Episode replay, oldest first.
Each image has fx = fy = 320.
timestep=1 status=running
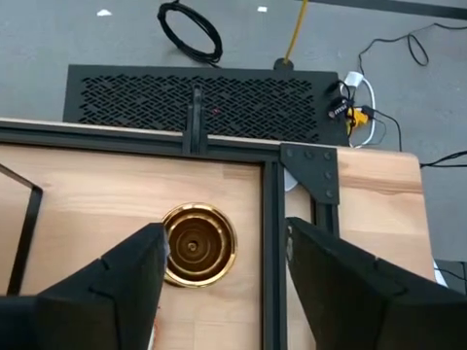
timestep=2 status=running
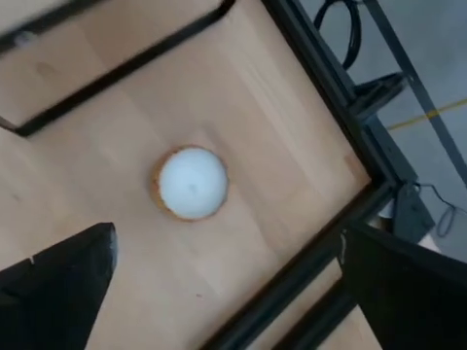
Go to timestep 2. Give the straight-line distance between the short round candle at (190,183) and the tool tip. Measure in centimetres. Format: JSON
{"answer_cm": 13.6}
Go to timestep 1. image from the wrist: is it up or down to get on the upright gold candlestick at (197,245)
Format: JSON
{"answer": "down"}
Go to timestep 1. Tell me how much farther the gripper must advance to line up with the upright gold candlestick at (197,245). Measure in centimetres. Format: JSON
{"answer_cm": 17.4}
